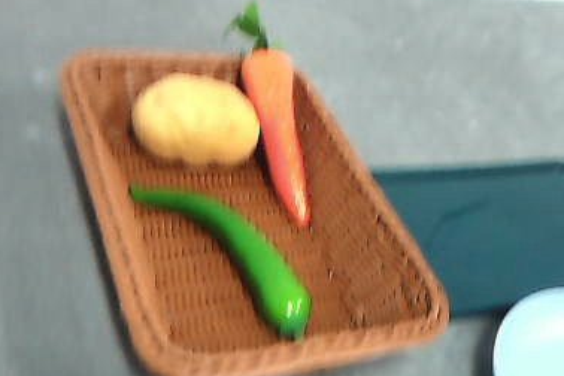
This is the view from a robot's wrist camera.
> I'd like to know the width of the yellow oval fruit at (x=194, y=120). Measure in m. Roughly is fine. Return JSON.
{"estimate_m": 0.06}
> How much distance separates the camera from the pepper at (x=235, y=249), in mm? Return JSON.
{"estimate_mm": 446}
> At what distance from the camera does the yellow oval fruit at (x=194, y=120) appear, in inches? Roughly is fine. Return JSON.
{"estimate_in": 19}
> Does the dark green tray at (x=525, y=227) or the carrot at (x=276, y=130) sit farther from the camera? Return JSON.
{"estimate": "dark green tray"}
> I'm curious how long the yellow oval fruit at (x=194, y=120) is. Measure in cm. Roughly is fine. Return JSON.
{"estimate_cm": 9}
